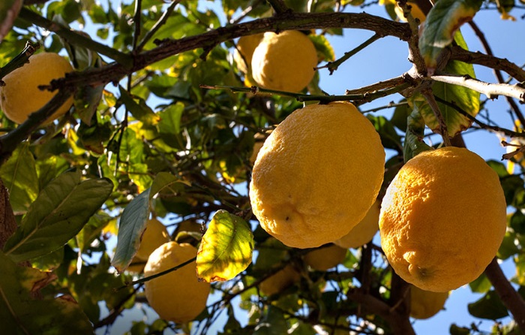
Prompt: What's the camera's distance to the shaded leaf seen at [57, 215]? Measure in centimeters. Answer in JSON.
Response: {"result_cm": 64.5}

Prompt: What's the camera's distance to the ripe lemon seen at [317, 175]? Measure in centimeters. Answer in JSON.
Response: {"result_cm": 56.5}

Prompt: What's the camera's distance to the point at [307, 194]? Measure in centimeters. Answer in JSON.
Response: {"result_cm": 56.3}

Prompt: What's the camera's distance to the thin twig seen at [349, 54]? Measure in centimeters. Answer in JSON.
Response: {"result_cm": 65.5}

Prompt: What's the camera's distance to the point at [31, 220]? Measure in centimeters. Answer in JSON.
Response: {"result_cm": 63.6}

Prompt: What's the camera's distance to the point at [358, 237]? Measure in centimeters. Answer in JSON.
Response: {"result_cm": 94.4}

